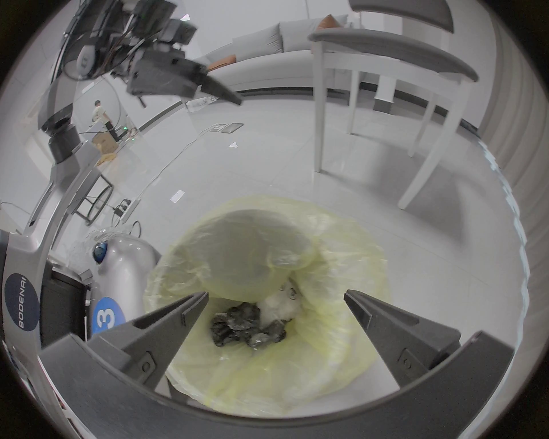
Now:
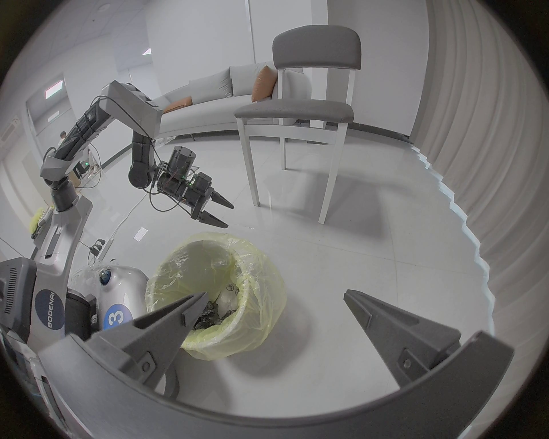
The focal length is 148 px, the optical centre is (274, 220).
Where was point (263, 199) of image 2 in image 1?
[327, 164]
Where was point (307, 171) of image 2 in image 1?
[379, 140]
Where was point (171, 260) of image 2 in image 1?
[191, 242]
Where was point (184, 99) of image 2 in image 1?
[227, 57]
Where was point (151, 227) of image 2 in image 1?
[183, 187]
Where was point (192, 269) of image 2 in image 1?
[229, 261]
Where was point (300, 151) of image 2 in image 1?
[365, 117]
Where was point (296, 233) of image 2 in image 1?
[370, 216]
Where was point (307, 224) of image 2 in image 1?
[383, 206]
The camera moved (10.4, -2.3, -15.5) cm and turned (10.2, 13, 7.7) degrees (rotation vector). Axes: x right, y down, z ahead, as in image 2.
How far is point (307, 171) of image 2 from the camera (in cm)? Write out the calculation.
Same point in image 1: (379, 140)
Lens distortion: too large to triangulate
Estimated depth ~ 92.4 cm
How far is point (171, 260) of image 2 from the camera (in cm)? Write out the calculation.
Same point in image 1: (191, 242)
Lens distortion: too large to triangulate
Estimated depth ~ 27.4 cm
